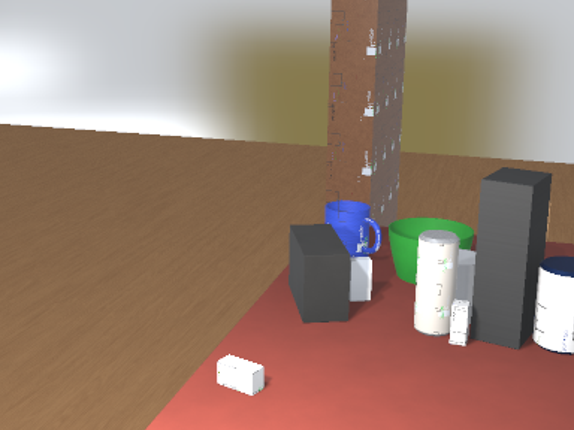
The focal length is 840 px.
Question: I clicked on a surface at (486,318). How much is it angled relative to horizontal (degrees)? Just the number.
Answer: 90

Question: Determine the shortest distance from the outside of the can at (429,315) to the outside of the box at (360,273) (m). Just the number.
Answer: 0.10

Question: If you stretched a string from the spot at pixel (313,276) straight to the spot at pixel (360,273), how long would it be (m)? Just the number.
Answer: 0.11

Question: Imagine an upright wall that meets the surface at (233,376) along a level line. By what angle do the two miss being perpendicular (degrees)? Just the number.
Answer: 90

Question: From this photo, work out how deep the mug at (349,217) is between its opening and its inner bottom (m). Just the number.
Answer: 0.08

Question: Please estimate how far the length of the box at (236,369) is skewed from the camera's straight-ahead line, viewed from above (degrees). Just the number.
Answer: 55

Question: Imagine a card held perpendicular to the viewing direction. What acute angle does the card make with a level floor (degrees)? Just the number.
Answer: 74

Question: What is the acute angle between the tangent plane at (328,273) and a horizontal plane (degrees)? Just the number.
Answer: 90

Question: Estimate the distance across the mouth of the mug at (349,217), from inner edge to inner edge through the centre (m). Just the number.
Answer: 0.07

